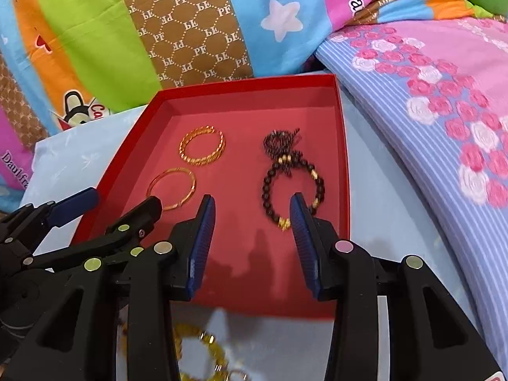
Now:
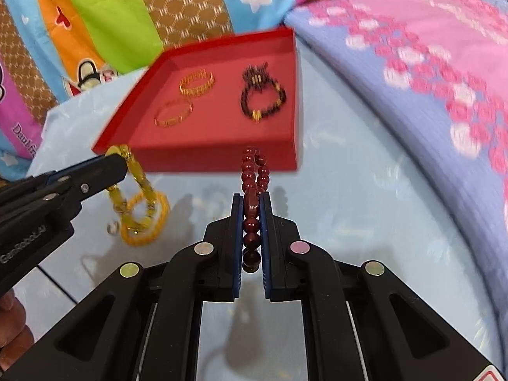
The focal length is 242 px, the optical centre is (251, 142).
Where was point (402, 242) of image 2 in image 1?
out of view
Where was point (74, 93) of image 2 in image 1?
[63, 126]
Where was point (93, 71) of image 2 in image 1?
[81, 105]
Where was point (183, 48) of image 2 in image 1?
[185, 88]
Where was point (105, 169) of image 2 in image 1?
moved
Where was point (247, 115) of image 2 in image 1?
[271, 218]
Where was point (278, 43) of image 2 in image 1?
[313, 92]
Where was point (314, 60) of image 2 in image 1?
[360, 122]
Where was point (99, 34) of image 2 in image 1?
[82, 63]
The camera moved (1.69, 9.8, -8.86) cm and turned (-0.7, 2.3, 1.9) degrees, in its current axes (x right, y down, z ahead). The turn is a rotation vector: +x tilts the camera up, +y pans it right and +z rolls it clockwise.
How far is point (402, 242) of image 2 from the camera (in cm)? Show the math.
Match in image 1: out of view, so can't triangulate
Depth by eye ≈ 15.3 cm
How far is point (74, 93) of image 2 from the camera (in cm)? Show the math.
Match in image 1: (63, 126)
Lens distortion: too large to triangulate
Depth by eye ≈ 47.9 cm
